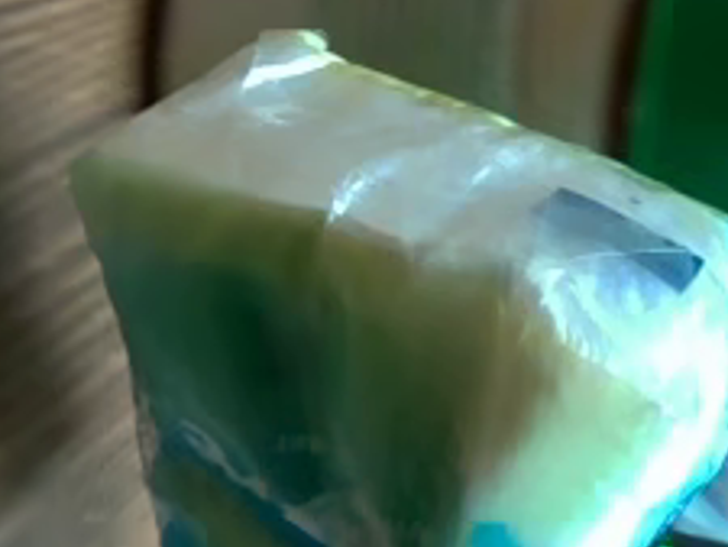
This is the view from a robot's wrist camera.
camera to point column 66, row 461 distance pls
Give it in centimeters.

13.6 cm from the camera.

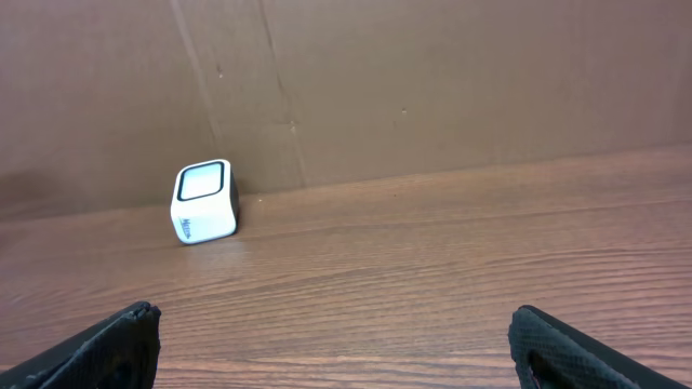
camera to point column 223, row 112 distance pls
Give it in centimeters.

61.4 cm from the camera.

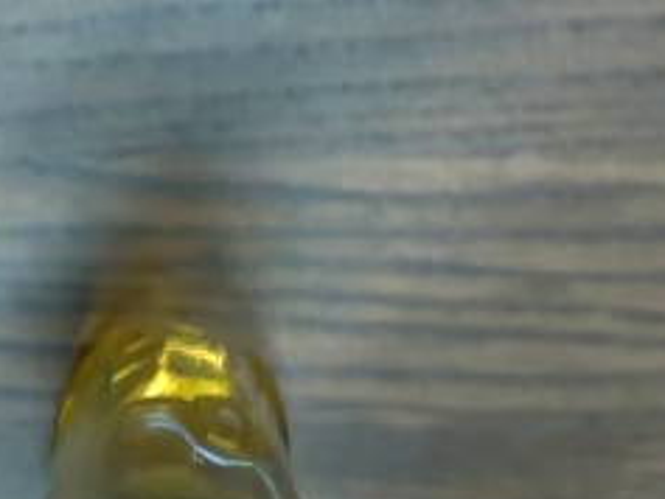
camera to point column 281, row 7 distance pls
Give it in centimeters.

17.8 cm from the camera.

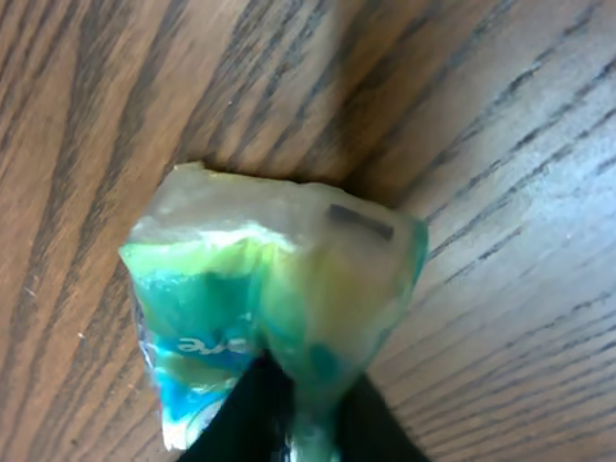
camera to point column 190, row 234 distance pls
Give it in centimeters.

8.3 cm from the camera.

